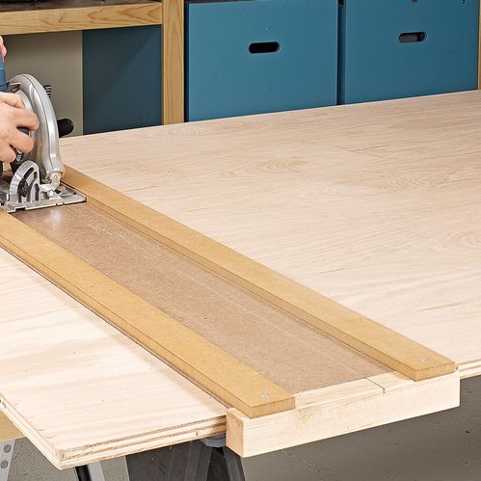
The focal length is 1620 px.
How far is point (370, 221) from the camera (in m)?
2.19
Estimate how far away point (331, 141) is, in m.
2.62
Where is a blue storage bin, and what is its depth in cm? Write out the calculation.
Location: (121, 78)
Edges: (115, 129), (128, 27)
Size in pixels = √((128 − 115)² + (129 − 27)²) = 103 px
Real size ≈ 25.6 cm
Depth = focal length × real size / size in pixels = 1620 × 25.6 / 103 = 402.6 cm
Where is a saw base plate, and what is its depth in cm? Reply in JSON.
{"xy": [2, 189], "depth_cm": 231.4}
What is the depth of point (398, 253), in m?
2.06
